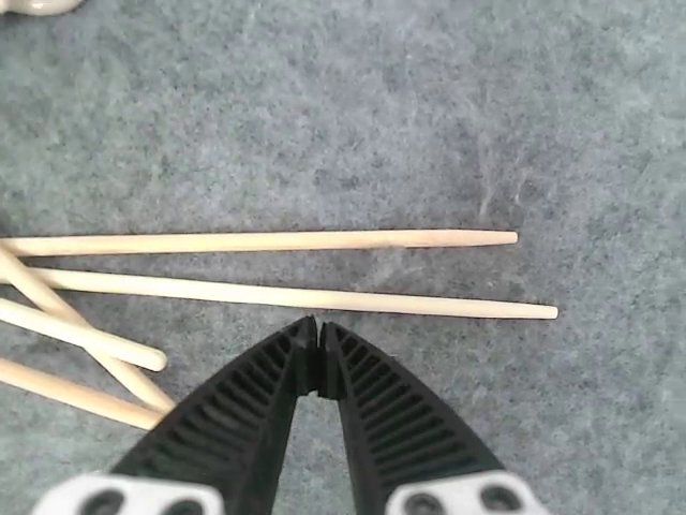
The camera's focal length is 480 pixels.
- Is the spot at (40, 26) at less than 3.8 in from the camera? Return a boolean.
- False
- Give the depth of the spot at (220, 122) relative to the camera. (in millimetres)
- 154 mm
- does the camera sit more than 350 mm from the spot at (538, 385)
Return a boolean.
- False
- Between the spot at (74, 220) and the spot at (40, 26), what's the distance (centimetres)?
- 6.2 cm
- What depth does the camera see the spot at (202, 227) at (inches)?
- 6.0 in
